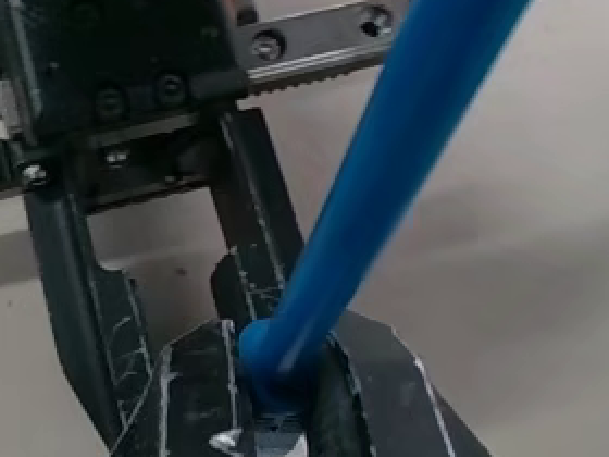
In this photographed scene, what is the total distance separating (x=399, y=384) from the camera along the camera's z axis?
77 millimetres

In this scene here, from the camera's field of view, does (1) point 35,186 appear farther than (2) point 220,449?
Yes

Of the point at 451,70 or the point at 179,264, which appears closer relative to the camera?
the point at 451,70

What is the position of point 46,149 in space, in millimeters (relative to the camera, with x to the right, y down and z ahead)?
(-43, -13, 139)

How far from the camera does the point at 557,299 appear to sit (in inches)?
7.30

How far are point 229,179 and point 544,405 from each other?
0.243ft

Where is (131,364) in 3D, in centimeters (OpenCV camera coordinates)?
(-2.8, 2.2, 13.8)

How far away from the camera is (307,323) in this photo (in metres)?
0.077

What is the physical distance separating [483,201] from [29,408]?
0.108 metres

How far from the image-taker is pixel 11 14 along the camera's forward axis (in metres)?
0.128

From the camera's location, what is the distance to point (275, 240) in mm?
149

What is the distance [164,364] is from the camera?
0.261 ft

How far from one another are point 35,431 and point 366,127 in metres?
0.120

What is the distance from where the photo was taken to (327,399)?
7.8 centimetres

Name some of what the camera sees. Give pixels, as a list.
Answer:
- blue cable [462, 7]

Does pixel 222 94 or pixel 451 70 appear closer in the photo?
pixel 451 70

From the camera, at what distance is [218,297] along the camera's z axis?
6.12 inches
